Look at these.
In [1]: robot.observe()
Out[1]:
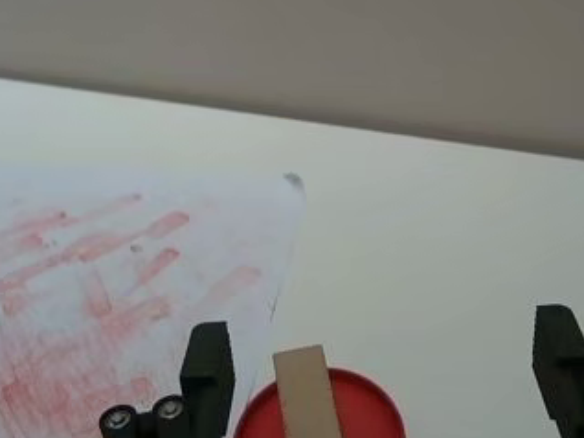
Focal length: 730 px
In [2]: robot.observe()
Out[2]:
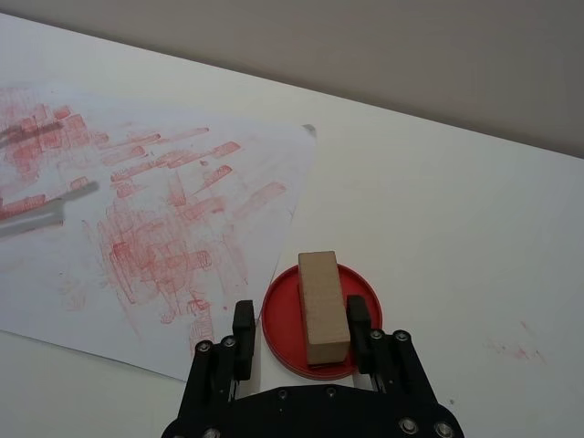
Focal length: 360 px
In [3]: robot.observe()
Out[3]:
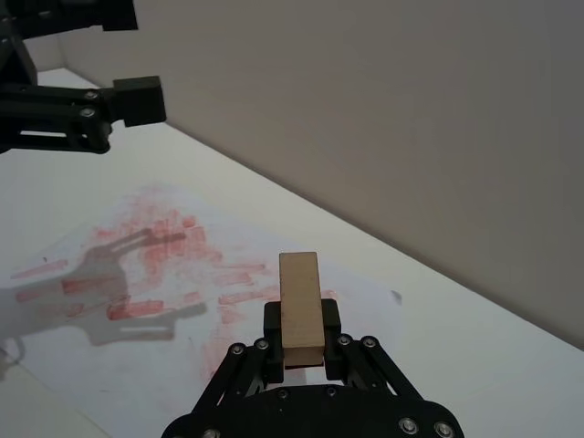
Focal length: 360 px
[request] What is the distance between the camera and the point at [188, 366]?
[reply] 25.7 cm.
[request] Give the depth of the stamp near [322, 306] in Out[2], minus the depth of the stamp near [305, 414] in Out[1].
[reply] -8.3 cm.
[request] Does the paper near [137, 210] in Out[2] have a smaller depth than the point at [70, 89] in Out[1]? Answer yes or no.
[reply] Yes.
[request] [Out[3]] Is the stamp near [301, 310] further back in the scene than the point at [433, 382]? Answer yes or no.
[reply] No.
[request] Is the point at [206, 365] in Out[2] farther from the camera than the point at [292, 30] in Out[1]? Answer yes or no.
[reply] No.
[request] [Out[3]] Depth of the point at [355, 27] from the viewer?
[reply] 28.9 cm.
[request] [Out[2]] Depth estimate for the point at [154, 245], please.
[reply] 23.1 cm.
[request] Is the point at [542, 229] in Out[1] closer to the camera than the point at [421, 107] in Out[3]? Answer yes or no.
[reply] No.
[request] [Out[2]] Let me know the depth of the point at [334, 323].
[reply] 16.3 cm.
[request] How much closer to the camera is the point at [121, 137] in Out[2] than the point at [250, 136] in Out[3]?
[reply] 14.0 cm.
